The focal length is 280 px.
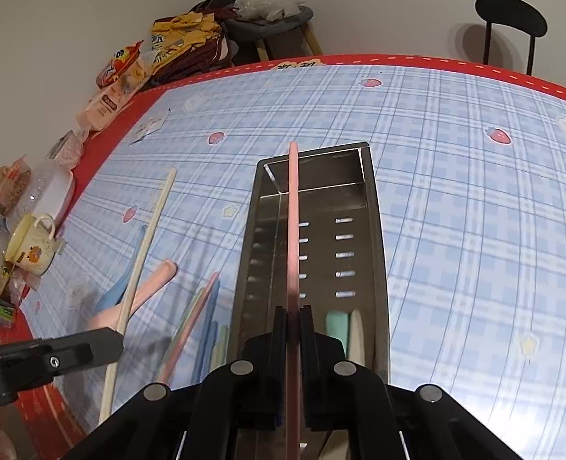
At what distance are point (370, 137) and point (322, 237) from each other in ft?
0.418

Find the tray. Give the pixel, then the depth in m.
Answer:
(378, 248), 0.163 m

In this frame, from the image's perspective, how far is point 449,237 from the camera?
18.9 cm

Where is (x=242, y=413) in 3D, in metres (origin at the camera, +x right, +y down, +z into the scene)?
(-0.012, 0.051, 0.065)

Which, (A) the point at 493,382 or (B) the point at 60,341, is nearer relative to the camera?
(B) the point at 60,341

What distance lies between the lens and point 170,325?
23.3 cm

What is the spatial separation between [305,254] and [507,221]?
175mm

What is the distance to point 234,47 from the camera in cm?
79.7

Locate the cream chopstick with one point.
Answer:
(142, 257)

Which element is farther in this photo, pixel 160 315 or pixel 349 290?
pixel 160 315

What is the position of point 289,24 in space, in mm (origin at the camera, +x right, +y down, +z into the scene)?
(16, -726, 798)

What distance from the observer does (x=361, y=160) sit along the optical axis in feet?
0.701

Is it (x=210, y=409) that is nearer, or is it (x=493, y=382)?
(x=210, y=409)

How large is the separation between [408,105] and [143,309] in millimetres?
368

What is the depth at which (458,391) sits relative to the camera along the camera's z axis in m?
0.131

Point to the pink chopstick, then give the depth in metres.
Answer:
(293,230), 0.150 metres

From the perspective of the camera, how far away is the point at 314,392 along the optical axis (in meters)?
0.071

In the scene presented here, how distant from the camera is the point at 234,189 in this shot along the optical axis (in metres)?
0.298

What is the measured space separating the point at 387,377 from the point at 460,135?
24.5 cm

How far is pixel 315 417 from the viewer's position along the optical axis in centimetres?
6.4
